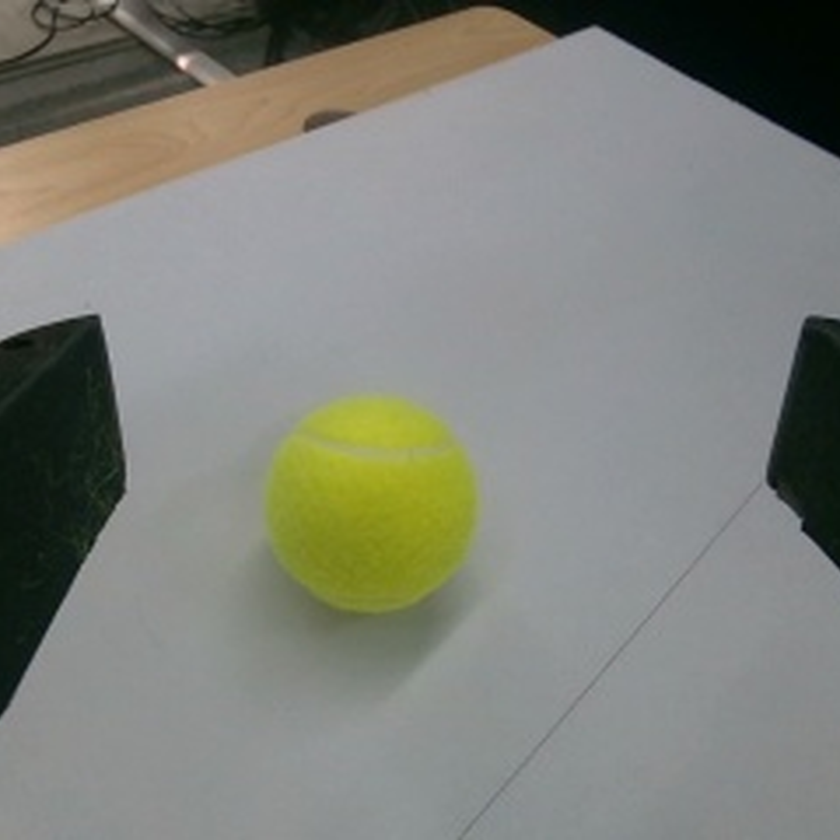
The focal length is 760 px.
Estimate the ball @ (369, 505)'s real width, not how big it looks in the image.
about 6.2 cm

